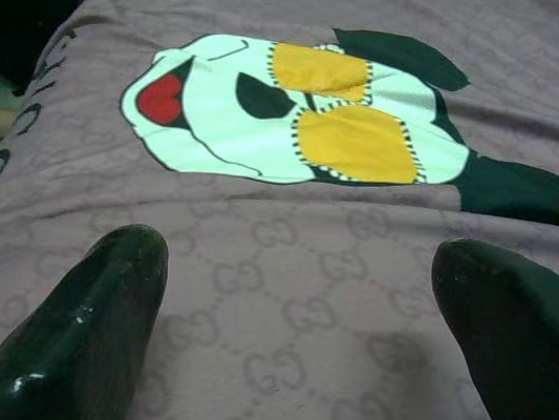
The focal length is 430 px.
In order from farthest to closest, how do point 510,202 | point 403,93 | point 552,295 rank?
point 403,93
point 510,202
point 552,295

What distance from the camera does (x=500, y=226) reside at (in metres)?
0.168

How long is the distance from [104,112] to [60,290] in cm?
18.2

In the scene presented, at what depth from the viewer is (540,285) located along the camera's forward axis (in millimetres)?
72

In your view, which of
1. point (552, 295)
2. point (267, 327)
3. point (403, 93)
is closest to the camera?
point (552, 295)

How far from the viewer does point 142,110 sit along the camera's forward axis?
0.233 meters

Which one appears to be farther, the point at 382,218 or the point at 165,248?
the point at 382,218

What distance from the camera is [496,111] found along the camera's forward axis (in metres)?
0.275

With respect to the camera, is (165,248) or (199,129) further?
(199,129)

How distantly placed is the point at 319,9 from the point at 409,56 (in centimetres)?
9.9

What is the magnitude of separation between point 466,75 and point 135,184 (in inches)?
10.73

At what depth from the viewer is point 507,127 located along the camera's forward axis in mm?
275

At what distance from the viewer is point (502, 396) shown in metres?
0.075

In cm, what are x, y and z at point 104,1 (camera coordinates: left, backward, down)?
(13.4, -32.9, -15.9)

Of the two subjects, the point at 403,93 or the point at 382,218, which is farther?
the point at 403,93

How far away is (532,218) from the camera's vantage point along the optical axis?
19.2 cm

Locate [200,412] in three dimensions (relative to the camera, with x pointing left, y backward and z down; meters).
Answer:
(0.019, -0.104, 0.050)

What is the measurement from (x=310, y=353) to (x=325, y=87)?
198mm

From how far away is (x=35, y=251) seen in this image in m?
0.142

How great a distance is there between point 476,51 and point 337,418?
0.353 metres

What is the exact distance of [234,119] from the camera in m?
0.235

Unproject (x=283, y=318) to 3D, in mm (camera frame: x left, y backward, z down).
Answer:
(-1, -125, 32)

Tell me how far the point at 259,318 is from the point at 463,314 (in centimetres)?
5.7
